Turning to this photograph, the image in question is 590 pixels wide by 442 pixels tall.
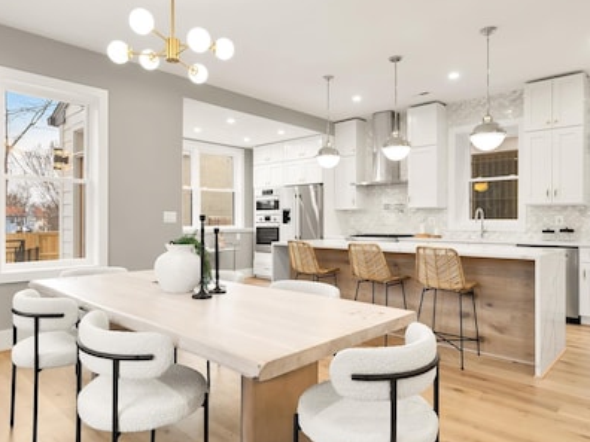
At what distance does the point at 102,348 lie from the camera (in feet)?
4.82

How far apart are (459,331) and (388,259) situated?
2.85 feet

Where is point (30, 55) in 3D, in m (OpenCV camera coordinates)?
(-2.29, -1.43, 3.73)

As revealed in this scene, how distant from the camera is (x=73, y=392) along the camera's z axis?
2.77m

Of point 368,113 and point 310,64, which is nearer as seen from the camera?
point 310,64

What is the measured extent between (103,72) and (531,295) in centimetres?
421

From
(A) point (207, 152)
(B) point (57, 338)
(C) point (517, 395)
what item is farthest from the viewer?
(A) point (207, 152)

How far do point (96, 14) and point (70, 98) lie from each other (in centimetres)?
98

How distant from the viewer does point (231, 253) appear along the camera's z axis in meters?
7.91

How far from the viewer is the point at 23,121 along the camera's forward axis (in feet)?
13.0

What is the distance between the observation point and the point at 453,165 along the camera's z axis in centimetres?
628

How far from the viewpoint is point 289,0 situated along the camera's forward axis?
3.29 metres

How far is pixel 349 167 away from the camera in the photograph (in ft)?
22.9

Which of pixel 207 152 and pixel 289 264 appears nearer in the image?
pixel 289 264

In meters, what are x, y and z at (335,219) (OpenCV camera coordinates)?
(0.67, -0.02, 7.26)

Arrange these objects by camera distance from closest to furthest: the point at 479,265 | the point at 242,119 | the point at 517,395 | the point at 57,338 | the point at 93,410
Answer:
the point at 93,410
the point at 57,338
the point at 517,395
the point at 479,265
the point at 242,119

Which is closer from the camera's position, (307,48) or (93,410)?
(93,410)

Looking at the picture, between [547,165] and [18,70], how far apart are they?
5507 mm

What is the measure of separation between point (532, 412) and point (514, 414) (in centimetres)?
12

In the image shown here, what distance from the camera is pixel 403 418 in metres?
1.48

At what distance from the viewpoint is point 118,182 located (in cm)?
429

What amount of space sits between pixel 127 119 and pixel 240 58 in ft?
4.25

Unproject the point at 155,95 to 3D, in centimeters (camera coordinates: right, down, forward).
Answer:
(-148, -132, 461)
